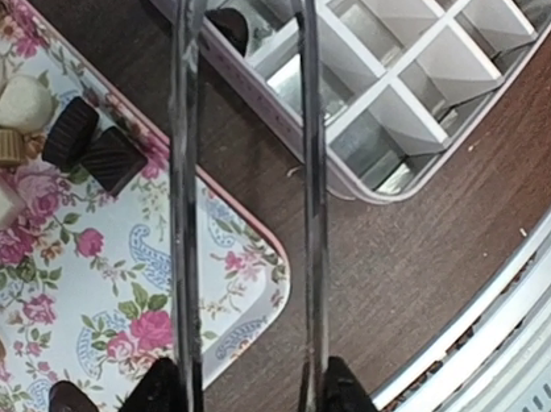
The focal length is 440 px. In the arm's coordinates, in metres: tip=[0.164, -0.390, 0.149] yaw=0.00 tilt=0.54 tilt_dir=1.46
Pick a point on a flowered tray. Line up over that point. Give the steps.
Flowered tray: pixel (71, 283)
Spot straight below the gripper: (229, 279)
Offset right in the picture: about -0.085 m
Offset up in the picture: about -0.005 m
Picture right, in the arm's axes = (cos(yaw), sin(yaw)) = (cos(0.00), sin(0.00)) = (1.000, 0.000)
Picture up, in the arm's axes = (-sin(yaw), cos(yaw)) = (0.000, 1.000)
Move = offset right * picture right + offset up * picture up = -0.085 * (1.000, 0.000) + (-0.005) * (0.000, 1.000) = (-0.085, -0.005) m
New position = tip + move = (0.164, -0.390) + (-0.085, -0.005) = (0.079, -0.395) m
Length of the move = sqrt((-0.085)^2 + (-0.005)^2) = 0.085 m
Lined up to begin with (within 0.02 m)? 0.085 >= 0.02, so no
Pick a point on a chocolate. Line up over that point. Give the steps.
Chocolate: pixel (114, 161)
Spot straight below the gripper: (229, 279)
Offset right in the picture: about -0.058 m
Offset up in the picture: about 0.059 m
Picture right, in the arm's axes = (cos(yaw), sin(yaw)) = (cos(0.00), sin(0.00)) = (1.000, 0.000)
Picture up, in the arm's axes = (-sin(yaw), cos(yaw)) = (0.000, 1.000)
Move = offset right * picture right + offset up * picture up = -0.058 * (1.000, 0.000) + 0.059 * (0.000, 1.000) = (-0.058, 0.059) m
New position = tip + move = (0.164, -0.390) + (-0.058, 0.059) = (0.106, -0.331) m
Length of the move = sqrt((-0.058)^2 + 0.059^2) = 0.083 m
Lined up to begin with (within 0.02 m)? 0.083 >= 0.02, so no
